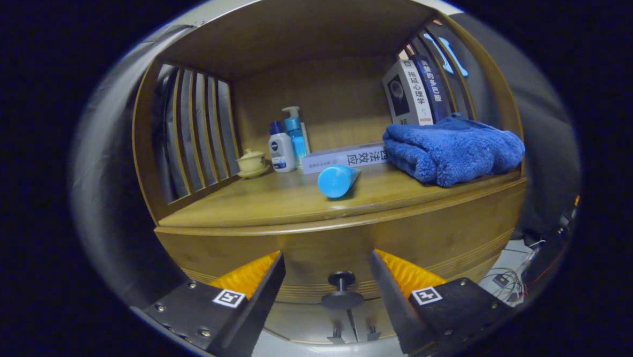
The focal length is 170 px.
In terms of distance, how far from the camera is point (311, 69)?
0.509 metres

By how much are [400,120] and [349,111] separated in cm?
20.3

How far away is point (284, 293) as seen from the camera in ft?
0.484

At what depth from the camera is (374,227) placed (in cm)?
12.9

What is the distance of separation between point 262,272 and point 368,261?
92 mm

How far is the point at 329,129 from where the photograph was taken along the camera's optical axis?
0.573 meters

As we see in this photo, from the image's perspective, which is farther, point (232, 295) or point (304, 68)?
point (304, 68)

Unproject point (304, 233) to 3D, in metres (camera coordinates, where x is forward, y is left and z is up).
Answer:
(0.135, 0.010, -0.050)

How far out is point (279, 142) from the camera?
442 mm

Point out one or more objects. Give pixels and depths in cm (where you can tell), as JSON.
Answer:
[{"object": "drawer", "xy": [336, 250], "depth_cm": 13.6}, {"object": "flat book", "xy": [344, 157], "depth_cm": 35.5}, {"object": "small lidded cup", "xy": [250, 162], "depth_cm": 43.7}, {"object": "folded towel", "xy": [452, 149]}, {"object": "tube", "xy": [337, 180], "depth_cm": 15.9}]

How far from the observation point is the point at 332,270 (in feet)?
0.459

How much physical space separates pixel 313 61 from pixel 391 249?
1.981 feet

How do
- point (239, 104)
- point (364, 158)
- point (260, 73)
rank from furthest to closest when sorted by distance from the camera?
point (239, 104), point (260, 73), point (364, 158)

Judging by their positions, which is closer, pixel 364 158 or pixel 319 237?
pixel 319 237

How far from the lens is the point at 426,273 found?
8.2cm

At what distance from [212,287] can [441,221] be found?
18.4 cm

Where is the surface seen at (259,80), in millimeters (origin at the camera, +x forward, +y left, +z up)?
(521, 215, 411)

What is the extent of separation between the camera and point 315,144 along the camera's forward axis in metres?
0.592
